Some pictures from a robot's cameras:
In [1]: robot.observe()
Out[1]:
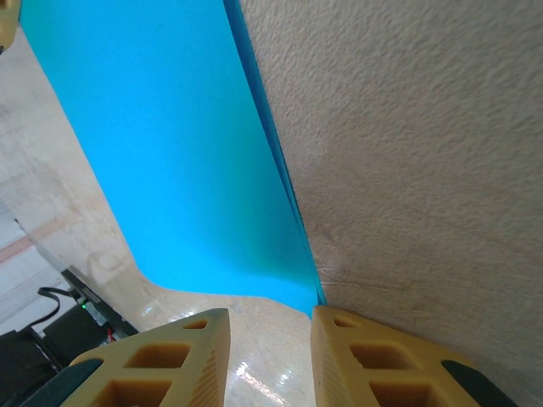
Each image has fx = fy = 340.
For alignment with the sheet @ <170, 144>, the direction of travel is left.
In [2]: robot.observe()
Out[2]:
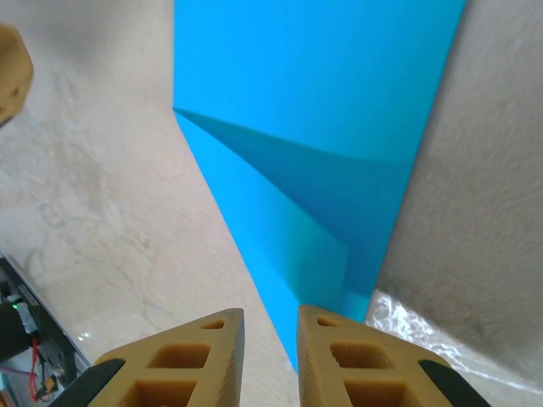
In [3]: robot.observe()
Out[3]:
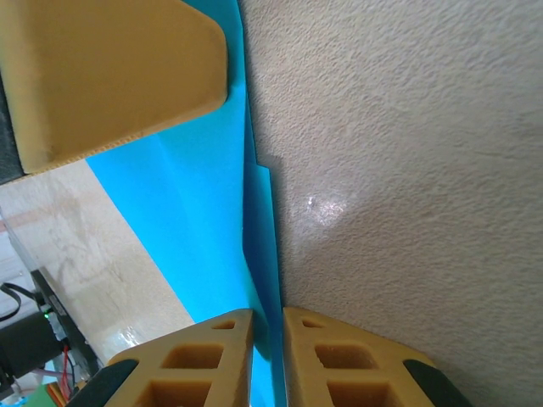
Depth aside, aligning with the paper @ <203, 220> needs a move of 2.0 cm left and 2.3 cm up.
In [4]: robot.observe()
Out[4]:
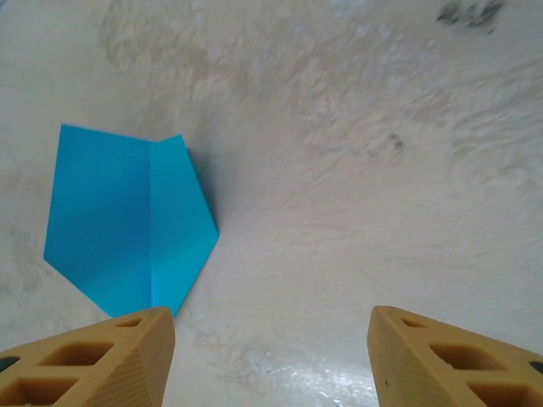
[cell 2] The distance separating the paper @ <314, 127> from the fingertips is 5.8 cm.
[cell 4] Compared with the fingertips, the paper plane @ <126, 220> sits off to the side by 11.9 cm left.
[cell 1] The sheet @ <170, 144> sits 9.6 cm from the camera.
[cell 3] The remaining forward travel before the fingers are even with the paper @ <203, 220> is 1.6 cm.
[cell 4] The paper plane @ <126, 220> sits 27.2 cm from the camera.
